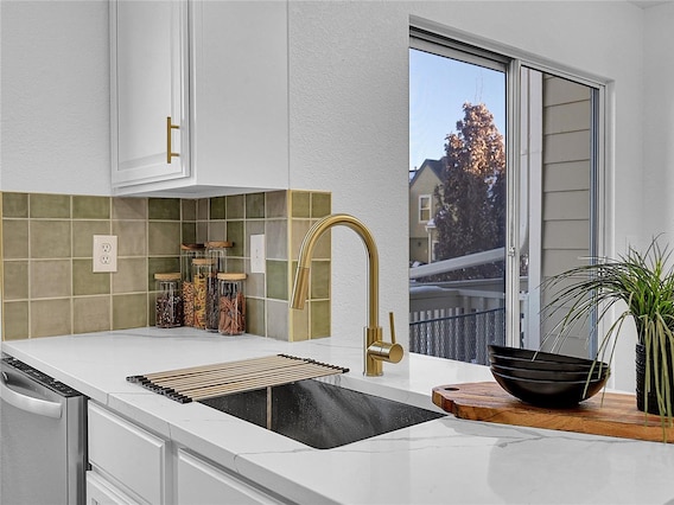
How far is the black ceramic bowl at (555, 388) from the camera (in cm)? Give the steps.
Edge pixels: (494, 378), (606, 381)
Actual span ≈ 20.4 cm
Span in the image = √((606 - 494)² + (381 - 378)²) = 112 px
Focal length ≈ 690 px
Depth = focal length · actual span / span in the image = 690 · 20.4 / 112 = 125.7 cm
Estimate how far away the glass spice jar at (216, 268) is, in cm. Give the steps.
Edge pixels: (218, 241), (214, 331)
Actual span ≈ 31.4 cm
Span in the image = √((218 - 214)² + (331 - 241)²) = 90 px
Depth = focal length · actual span / span in the image = 690 · 31.4 / 90 = 240.7 cm
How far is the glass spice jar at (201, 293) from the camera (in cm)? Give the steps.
Edge pixels: (201, 257), (201, 328)
Actual span ≈ 25.0 cm
Span in the image = 328 - 257 = 71 px
Depth = focal length · actual span / span in the image = 690 · 25.0 / 71 = 243.0 cm
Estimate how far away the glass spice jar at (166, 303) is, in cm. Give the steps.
Edge pixels: (167, 272), (169, 328)
Actual span ≈ 19.6 cm
Span in the image = √((169 - 167)² + (328 - 272)²) = 56 px
Depth = focal length · actual span / span in the image = 690 · 19.6 / 56 = 241.5 cm
